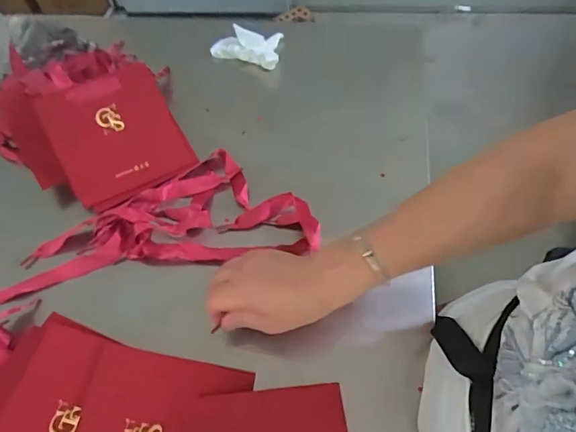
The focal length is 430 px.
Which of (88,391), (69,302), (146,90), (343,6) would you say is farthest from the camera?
(343,6)

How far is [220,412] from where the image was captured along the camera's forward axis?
386mm

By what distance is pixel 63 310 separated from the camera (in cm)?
49.5

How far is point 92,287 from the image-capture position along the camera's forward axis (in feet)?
1.66

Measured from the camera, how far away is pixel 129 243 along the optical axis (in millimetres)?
504

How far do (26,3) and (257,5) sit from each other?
3.598 ft

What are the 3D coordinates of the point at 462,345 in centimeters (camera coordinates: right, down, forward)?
(13.9, 10.4, 34.7)

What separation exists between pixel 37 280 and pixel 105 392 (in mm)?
183

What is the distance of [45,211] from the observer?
0.66 meters

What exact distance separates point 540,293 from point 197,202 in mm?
370

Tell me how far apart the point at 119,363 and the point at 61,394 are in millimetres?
52

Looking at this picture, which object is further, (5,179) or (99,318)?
(5,179)

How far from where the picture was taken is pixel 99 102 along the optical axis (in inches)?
20.85

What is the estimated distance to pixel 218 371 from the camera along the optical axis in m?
0.40

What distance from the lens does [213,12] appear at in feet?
7.15

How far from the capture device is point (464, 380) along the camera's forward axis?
1.044ft

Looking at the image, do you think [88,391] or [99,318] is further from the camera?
[99,318]

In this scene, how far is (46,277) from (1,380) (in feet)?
0.38

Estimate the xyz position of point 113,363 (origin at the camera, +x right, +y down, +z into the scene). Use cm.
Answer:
(-15.4, 13.0, 38.5)

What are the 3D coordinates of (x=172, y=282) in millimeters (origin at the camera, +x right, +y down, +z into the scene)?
(-143, 82, 539)

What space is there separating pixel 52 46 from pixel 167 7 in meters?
1.71

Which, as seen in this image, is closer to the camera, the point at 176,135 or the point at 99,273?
the point at 99,273

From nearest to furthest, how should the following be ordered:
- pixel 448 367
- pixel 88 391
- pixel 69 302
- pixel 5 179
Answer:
pixel 448 367 < pixel 88 391 < pixel 69 302 < pixel 5 179
